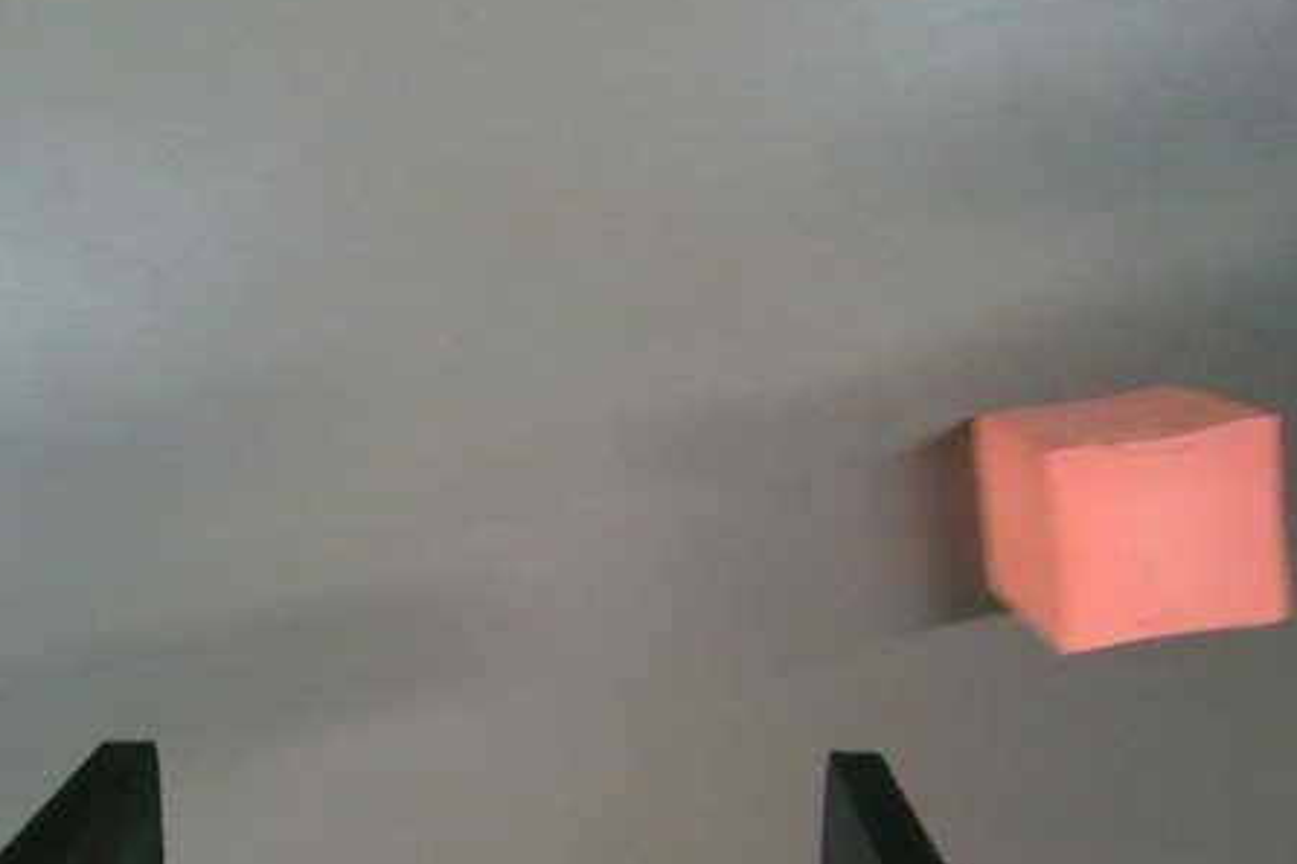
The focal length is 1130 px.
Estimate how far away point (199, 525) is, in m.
0.374
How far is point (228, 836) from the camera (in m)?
0.392
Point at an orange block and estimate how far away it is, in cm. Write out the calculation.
Location: (1132, 507)
Edge pixels: (984, 537), (1281, 496)
Apparent span = √((1281 - 984)² + (537 - 496)²) = 300 px
Physical span ≈ 8.2 cm
Depth = focal length × physical span / apparent span = 1130 × 8.2 / 300 = 30.9 cm
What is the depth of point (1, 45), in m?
0.351
